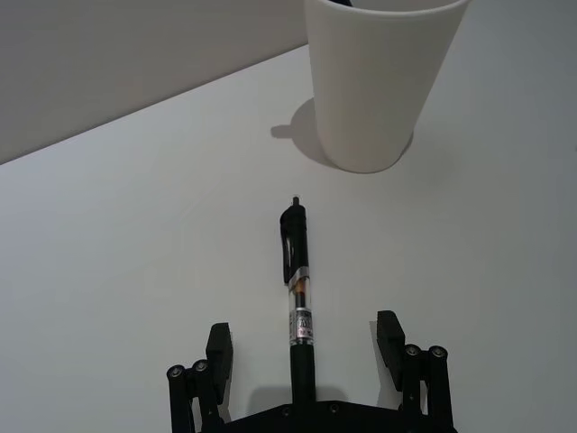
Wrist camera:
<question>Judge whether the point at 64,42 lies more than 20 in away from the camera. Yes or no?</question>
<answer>no</answer>
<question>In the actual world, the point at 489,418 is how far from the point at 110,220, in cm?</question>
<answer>~23.4 cm</answer>
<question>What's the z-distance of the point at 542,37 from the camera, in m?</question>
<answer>~0.355 m</answer>
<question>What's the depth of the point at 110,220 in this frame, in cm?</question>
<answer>~22.7 cm</answer>
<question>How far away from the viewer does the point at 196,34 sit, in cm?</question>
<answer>~28.5 cm</answer>
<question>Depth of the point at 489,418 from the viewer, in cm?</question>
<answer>~16.2 cm</answer>
